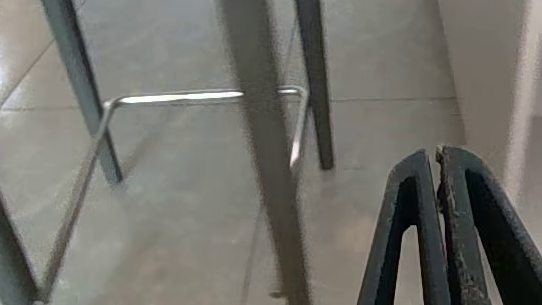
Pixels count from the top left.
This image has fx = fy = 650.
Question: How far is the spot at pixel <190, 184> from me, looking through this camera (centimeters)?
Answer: roughly 121.5 cm

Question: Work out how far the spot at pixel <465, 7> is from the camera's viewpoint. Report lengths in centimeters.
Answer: roughly 103.6 cm

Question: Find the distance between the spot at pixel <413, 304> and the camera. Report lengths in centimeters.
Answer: roughly 91.1 cm

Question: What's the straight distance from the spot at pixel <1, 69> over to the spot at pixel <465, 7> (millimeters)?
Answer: roughly 1136 mm

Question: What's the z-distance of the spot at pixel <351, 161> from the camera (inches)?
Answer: roughly 47.3 in

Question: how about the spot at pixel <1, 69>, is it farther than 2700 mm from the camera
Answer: no

